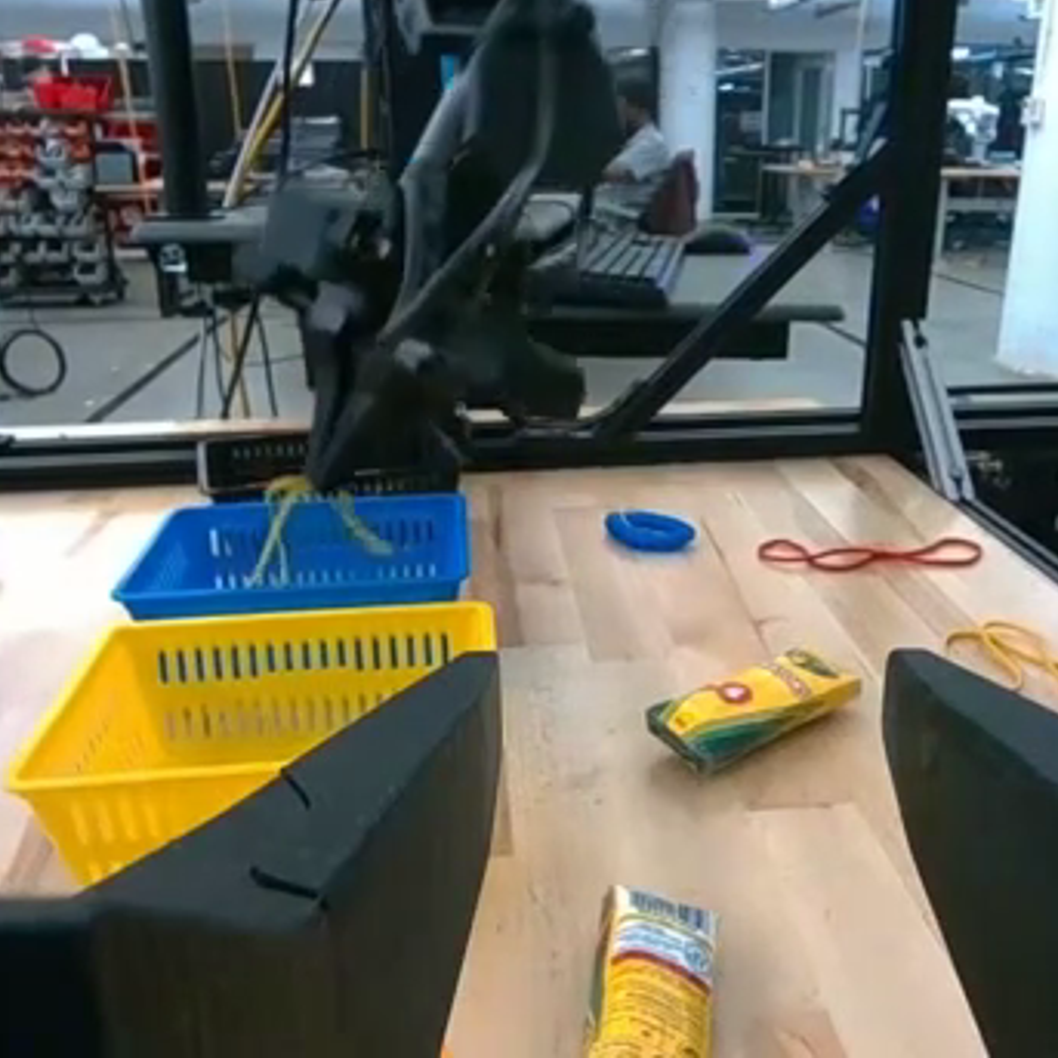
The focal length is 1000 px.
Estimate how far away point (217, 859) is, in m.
0.062
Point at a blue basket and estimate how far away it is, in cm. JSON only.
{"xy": [192, 559], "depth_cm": 51.3}
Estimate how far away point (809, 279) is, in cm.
88.6
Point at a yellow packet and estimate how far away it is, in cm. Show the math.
Pixel: (658, 933)
Opposite edges: (596, 970), (709, 979)
Size in the image = sqrt((709 - 596)^2 + (979 - 970)^2) = 113 px
True size: about 3.2 cm
Depth = focal length * true size / size in the image = 1000 * 3.2 / 113 = 28.3 cm
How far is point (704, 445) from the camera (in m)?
0.786
